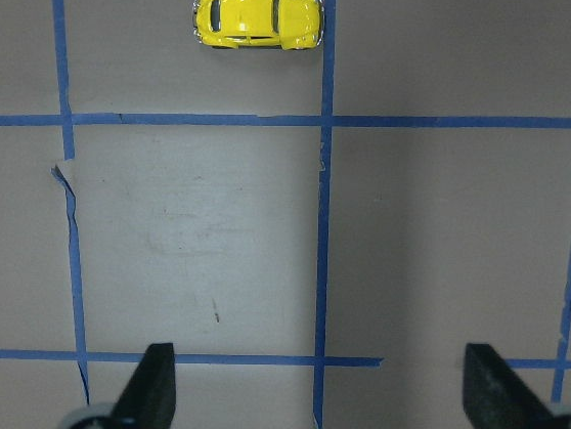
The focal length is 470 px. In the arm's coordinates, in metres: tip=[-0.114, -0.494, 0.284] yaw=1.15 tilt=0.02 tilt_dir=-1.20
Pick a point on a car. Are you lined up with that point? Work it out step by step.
Car: pixel (257, 19)
Where the gripper would land: (298, 206)
Gap right in the picture: about -0.033 m
Gap up in the picture: about 0.164 m
Picture right, in the arm's axes = (cos(yaw), sin(yaw)) = (cos(1.15), sin(1.15)) = (0.408, 0.913)
Picture up, in the arm's axes = (-sin(yaw), cos(yaw)) = (-0.913, 0.408)
Move = gap right * picture right + gap up * picture up = -0.033 * (0.408, 0.913) + 0.164 * (-0.913, 0.408) = (-0.163, 0.037) m
New position = tip + move = (-0.114, -0.494) + (-0.163, 0.037) = (-0.277, -0.457) m
Length of the move = sqrt((-0.163)^2 + 0.037^2) = 0.167 m
Lined up (within 0.02 m)? 0.167 >= 0.02, so no
